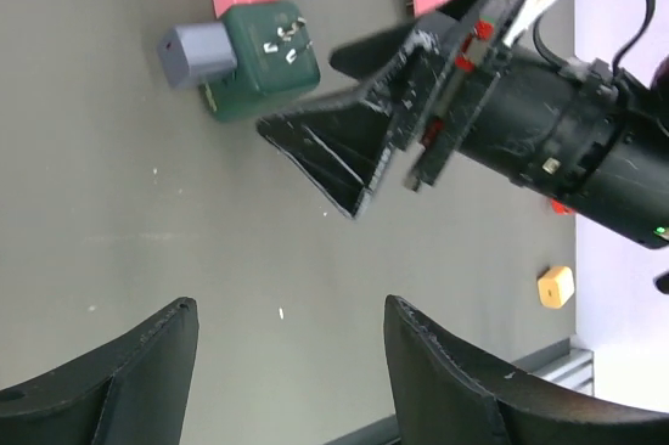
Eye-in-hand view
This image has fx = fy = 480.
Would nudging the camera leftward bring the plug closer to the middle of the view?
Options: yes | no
yes

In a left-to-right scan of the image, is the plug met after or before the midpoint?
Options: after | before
before

